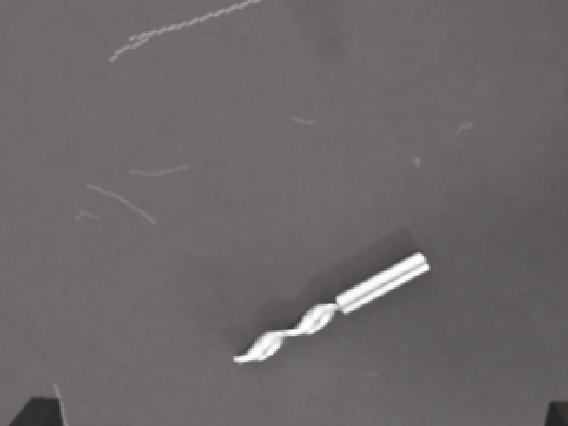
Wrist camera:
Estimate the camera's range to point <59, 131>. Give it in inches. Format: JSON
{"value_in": 7.1}
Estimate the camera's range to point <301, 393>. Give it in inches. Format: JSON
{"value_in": 8.4}
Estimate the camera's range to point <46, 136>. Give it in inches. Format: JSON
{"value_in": 7.1}
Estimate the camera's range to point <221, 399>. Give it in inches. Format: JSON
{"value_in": 8.4}
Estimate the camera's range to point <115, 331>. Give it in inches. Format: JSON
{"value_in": 8.0}
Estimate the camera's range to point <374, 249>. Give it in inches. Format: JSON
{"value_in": 7.7}
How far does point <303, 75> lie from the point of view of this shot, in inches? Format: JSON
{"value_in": 7.0}
